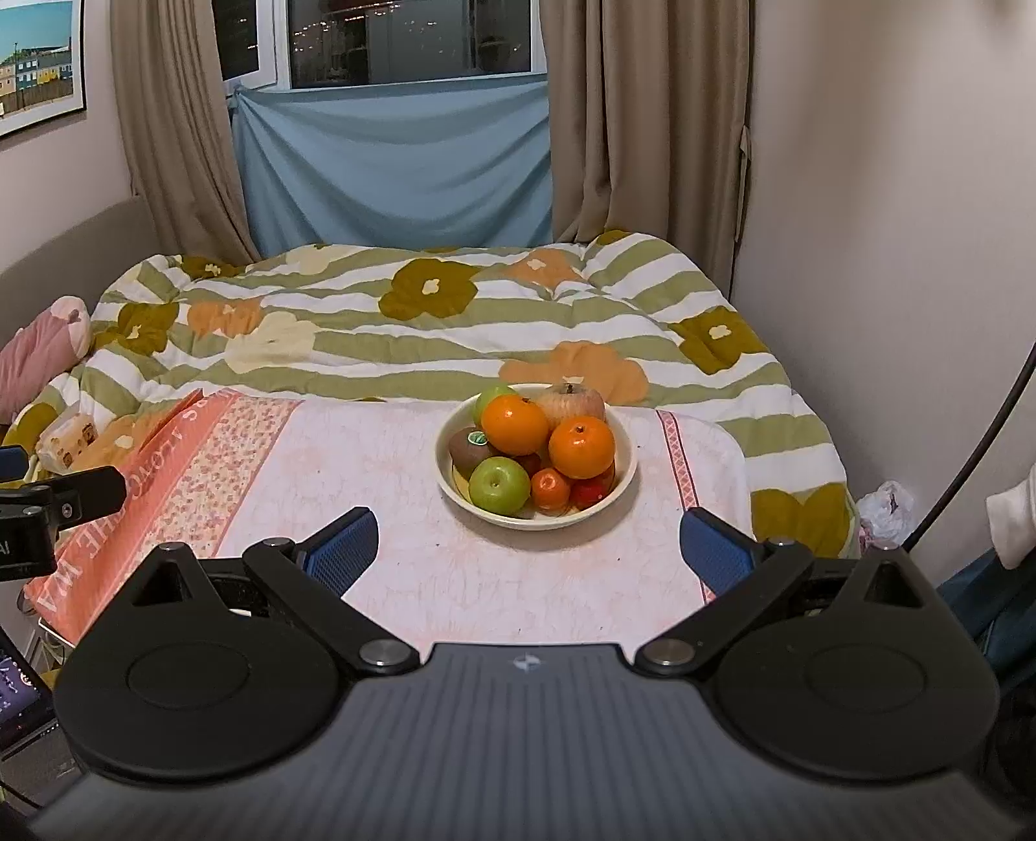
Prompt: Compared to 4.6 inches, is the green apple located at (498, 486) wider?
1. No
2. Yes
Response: 1

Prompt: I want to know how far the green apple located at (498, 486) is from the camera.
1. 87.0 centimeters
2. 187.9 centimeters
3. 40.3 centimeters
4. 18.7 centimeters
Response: 3

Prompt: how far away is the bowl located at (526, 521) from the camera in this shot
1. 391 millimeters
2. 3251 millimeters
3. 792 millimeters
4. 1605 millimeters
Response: 1

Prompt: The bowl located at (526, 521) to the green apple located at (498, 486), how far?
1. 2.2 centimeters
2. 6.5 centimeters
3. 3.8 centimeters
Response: 3

